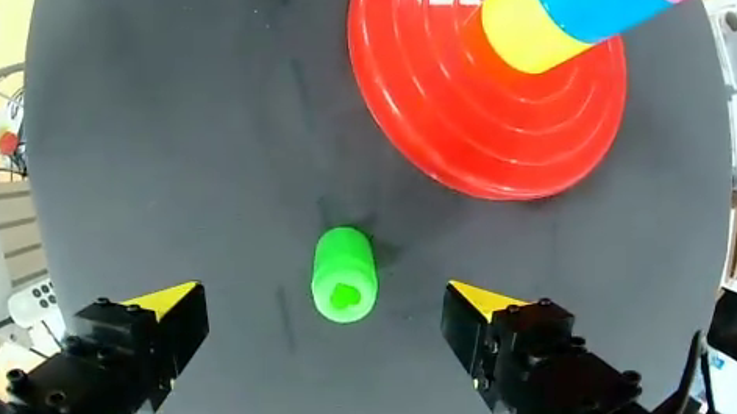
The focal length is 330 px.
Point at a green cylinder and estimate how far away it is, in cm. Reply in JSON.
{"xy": [345, 280], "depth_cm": 10.9}
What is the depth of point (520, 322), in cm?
6.3
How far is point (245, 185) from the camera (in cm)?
16.3
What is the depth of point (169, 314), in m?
0.078
